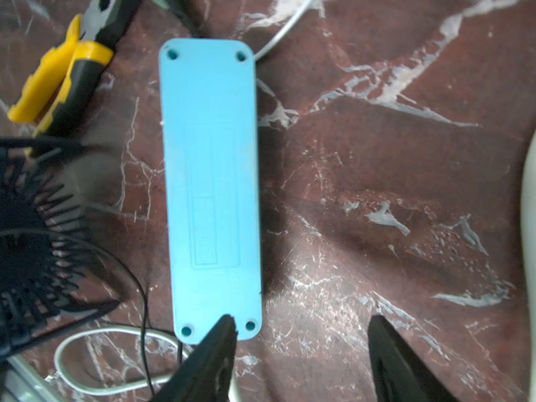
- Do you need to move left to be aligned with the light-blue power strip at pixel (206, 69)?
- Yes
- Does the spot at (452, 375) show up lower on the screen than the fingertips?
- Yes
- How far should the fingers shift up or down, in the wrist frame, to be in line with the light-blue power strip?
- Up: 9.1 cm
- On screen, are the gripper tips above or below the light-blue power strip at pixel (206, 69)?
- Below
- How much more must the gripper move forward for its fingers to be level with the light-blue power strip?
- Roughly 8.1 cm
